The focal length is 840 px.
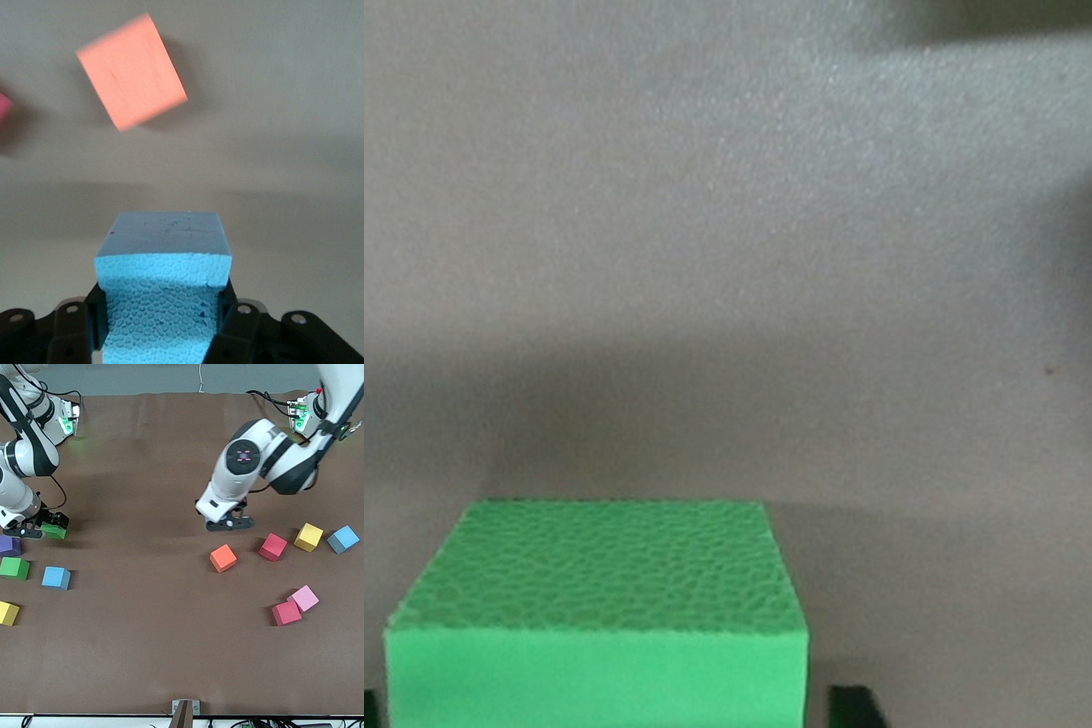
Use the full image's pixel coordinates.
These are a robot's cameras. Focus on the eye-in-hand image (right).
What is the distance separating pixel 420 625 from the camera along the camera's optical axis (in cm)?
10.9

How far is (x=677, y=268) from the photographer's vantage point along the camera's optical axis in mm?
163

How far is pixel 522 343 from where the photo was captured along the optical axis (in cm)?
16.3

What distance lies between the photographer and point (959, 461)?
0.171 m

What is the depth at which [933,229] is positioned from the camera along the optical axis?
16.4 centimetres

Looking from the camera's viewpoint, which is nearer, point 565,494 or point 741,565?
point 741,565

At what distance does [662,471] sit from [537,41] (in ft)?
0.280

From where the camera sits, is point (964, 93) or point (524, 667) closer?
point (524, 667)

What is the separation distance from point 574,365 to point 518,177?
1.48 inches

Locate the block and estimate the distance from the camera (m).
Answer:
(593, 707), 0.110 m

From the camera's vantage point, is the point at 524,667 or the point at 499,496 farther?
the point at 499,496

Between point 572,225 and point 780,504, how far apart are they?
0.229ft

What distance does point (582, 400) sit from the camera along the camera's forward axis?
0.542ft

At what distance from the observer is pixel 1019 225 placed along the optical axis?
0.165 m

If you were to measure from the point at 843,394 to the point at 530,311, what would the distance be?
0.064 m

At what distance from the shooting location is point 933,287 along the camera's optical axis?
166mm

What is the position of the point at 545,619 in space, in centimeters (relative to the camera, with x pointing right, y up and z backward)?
(-2.5, -3.5, -11.2)

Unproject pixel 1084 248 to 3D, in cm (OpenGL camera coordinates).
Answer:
(6.8, 2.2, -16.7)
